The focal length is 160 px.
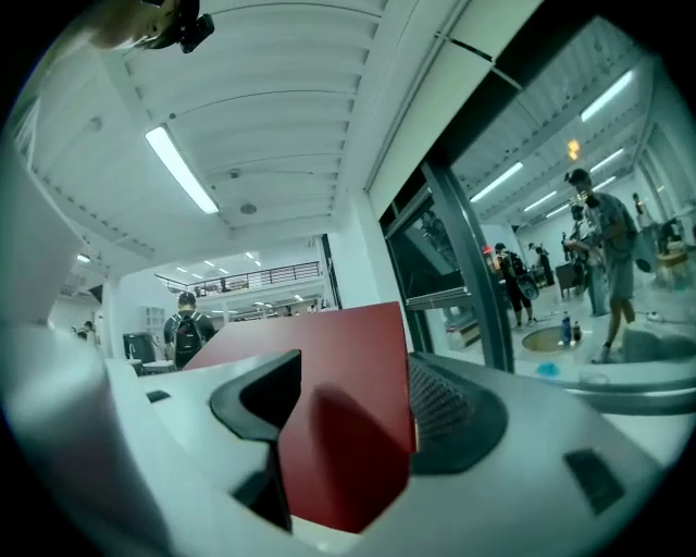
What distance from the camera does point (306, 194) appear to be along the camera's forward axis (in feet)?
7.13

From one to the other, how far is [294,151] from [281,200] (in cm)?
85.3

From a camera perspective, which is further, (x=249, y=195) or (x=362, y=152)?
(x=249, y=195)

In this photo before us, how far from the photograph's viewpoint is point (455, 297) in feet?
3.43

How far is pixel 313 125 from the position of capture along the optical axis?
121.4 cm

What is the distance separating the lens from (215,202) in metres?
1.39

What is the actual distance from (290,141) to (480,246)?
6.204 feet

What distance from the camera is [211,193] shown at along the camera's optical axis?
1.53 metres

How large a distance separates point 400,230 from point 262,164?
1.66 metres

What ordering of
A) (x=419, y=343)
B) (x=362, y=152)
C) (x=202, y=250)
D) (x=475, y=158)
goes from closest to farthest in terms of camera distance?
(x=362, y=152) → (x=419, y=343) → (x=475, y=158) → (x=202, y=250)

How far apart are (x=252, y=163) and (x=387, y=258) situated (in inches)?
71.64

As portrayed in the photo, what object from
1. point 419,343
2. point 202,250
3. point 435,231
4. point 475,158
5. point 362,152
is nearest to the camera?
point 435,231

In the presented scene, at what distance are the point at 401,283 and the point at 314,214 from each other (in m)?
1.97

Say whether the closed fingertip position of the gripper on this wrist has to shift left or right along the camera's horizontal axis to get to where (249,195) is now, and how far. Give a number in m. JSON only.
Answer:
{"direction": "left", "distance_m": 1.373}

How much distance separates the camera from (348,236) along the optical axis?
93.11 inches

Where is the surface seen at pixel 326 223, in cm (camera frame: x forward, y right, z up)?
(286.9, -49.3, 92.6)

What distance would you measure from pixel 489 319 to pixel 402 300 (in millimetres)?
949

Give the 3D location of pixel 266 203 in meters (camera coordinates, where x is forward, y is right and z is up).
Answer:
(2.112, -1.265, 1.028)

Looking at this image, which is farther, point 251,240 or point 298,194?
point 251,240

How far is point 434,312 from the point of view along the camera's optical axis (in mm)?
1702

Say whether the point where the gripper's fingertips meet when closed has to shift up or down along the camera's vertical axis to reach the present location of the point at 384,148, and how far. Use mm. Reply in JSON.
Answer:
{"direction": "up", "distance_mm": 1242}

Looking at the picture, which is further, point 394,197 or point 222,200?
point 222,200

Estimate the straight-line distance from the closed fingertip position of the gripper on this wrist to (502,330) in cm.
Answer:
120.8

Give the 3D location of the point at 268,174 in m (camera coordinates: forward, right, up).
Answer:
(1.621, -1.009, 1.175)

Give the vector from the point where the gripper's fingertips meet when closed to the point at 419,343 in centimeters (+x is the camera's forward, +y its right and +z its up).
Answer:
(151.2, 70.5, -68.3)

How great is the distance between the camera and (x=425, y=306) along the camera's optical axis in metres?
1.39

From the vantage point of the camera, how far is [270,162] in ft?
4.84
